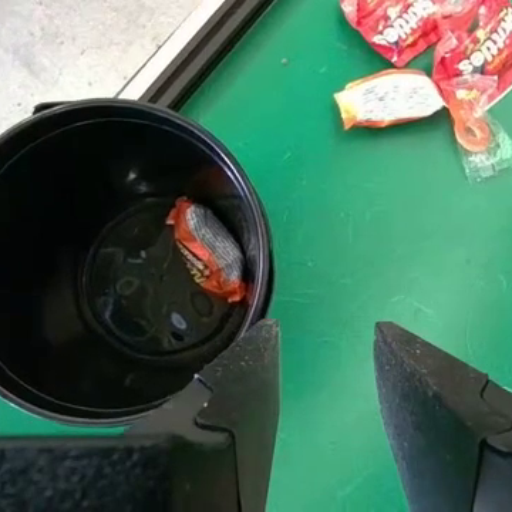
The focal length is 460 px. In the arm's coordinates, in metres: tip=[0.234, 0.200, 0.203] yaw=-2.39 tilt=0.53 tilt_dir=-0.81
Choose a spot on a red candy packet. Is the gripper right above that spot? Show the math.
Red candy packet: at (394, 23)
Going straight down, the gripper lands at: (303, 343)
Gap right in the image ≈ 0.067 m
Gap up in the image ≈ 0.228 m
Image right, in the arm's axes = (cos(yaw), sin(yaw)) = (cos(-2.39), sin(-2.39)) = (-0.731, -0.683)
Image up, in the arm's axes = (-sin(yaw), cos(yaw)) = (0.683, -0.731)
Move = gap right × image right + gap up × image up = 0.067 × (-0.731, -0.683) + 0.228 × (0.683, -0.731) = (0.107, -0.212) m
Target = tip + move = (0.234, 0.200) + (0.107, -0.212) = (0.341, -0.012) m
Length of the move = √(0.107² + (-0.212)²) = 0.237 m
Lined up (within 0.02 m)? 0.237 ≥ 0.02, so no
